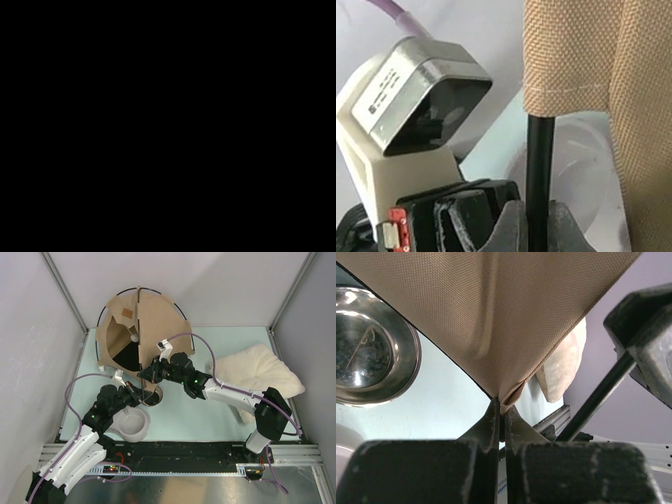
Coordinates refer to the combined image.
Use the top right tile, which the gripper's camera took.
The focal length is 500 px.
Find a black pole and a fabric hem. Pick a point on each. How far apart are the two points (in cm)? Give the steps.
Black pole: pixel (538, 162), depth ≈ 12.3 cm
Fabric hem: pixel (571, 97), depth ≈ 11.5 cm
Offset across the image ≈ 1.7 cm
Depth offset = 12.3 - 11.5 = 0.8 cm
Straight-line distance = √(offset across the image² + depth offset²) = √(1.7² + 0.8²) = 1.9 cm
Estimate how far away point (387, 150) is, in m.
0.186
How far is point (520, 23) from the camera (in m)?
0.629
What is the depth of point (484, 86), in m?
0.207
